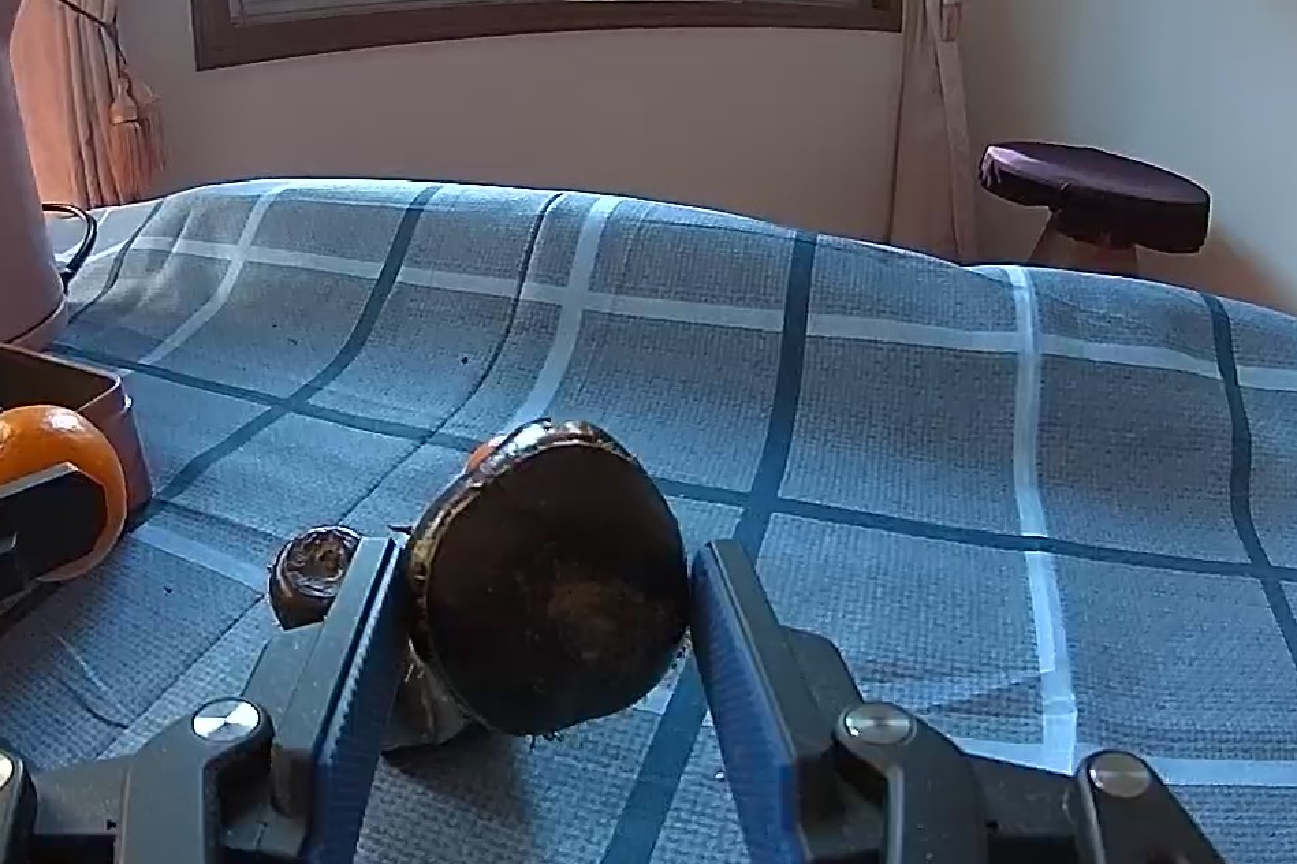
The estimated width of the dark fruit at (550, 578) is 4.2 cm.
